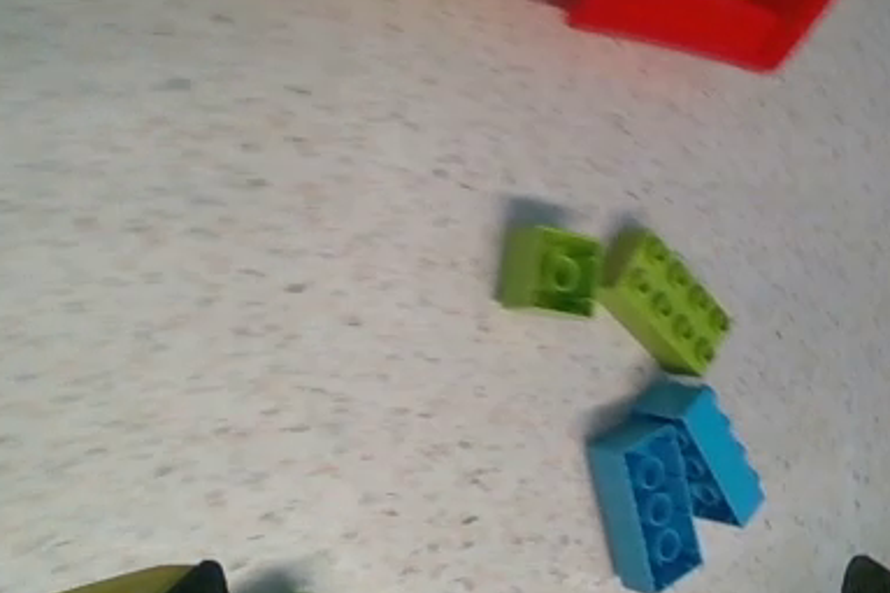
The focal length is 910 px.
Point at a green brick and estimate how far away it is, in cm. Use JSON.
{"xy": [651, 294], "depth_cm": 37.5}
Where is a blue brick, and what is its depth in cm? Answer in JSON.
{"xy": [642, 487], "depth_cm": 36.7}
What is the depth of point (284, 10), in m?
0.303
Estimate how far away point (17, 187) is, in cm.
25.4
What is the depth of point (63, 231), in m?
0.261
